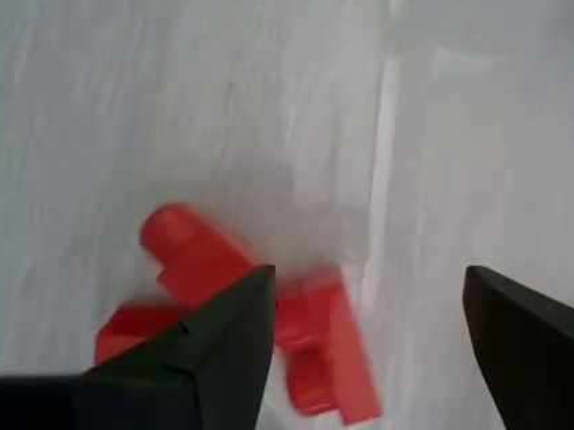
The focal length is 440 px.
Question: So how far is the spot at (201, 73) from the spot at (314, 29) (millimeters)? Answer in JSON.
Answer: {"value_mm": 59}

Question: what depth is the spot at (407, 79) at
Use millimeters. Answer in JSON.
Answer: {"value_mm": 218}

Question: Between the spot at (314, 29) and the spot at (212, 391), which is at greater depth? Answer in JSON.
Answer: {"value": "spot at (314, 29)"}

Question: How far back from the lens is the spot at (479, 98) (millimeters)? Answer in JSON.
Answer: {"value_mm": 220}

